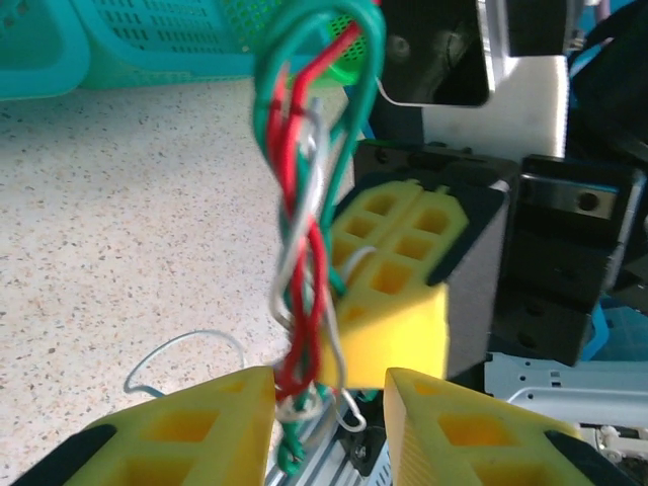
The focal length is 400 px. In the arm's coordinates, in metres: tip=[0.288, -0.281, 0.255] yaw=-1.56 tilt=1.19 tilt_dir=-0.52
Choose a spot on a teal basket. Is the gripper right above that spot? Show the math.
Teal basket: pixel (44, 43)
Spot straight below the gripper: (313, 388)
Error right in the picture ~ -0.065 m
Error up in the picture ~ 0.173 m
Picture right, in the arm's axes = (cos(yaw), sin(yaw)) = (cos(-1.56), sin(-1.56)) = (0.011, -1.000)
Picture up, in the arm's axes = (-sin(yaw), cos(yaw)) = (1.000, 0.011)
Move = error right * picture right + error up * picture up = -0.065 * (0.011, -1.000) + 0.173 * (1.000, 0.011) = (0.172, 0.067) m
Target = tip + move = (0.288, -0.281) + (0.172, 0.067) = (0.460, -0.214) m
Length of the move = sqrt(0.172**2 + 0.067**2) = 0.185 m
Lined up (within 0.02 m)? 0.185 >= 0.02, so no
